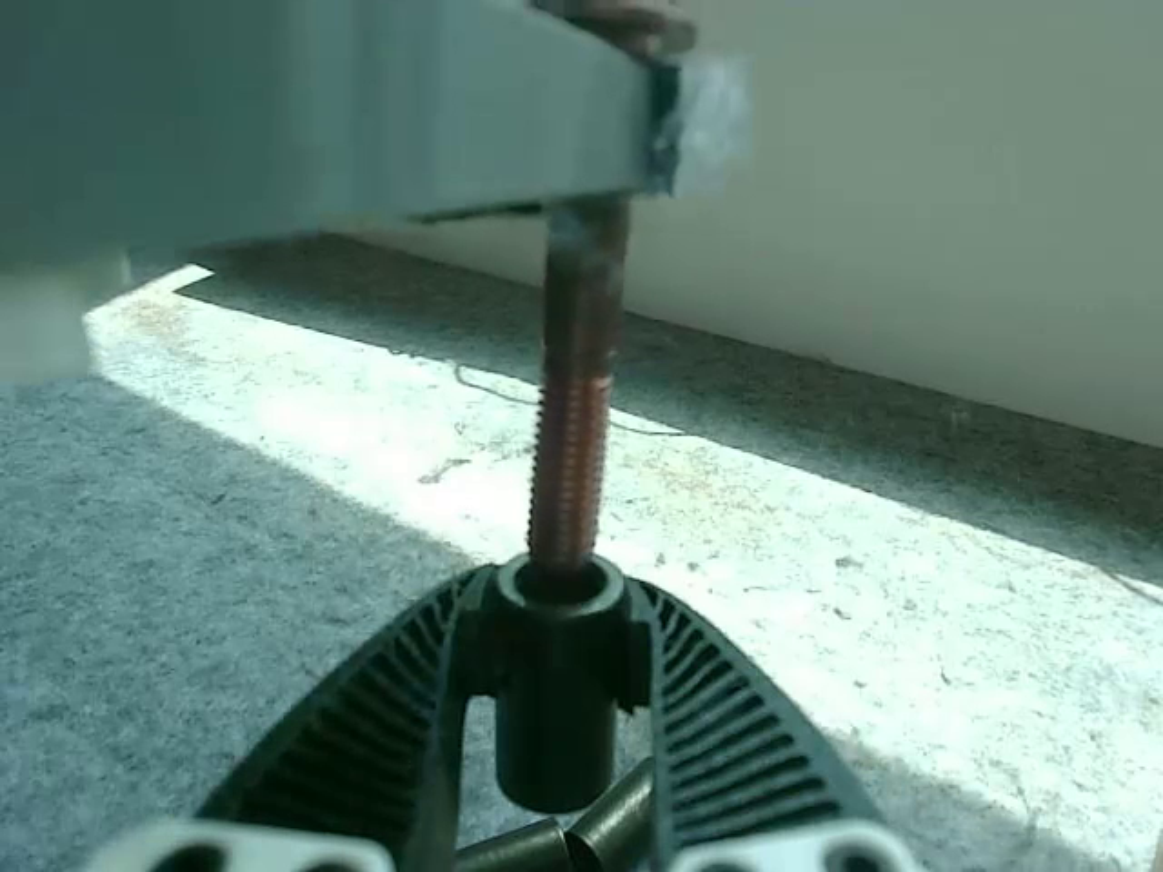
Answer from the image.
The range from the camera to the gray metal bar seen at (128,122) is 4.5 centimetres.
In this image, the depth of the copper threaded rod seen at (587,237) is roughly 9.9 centimetres.
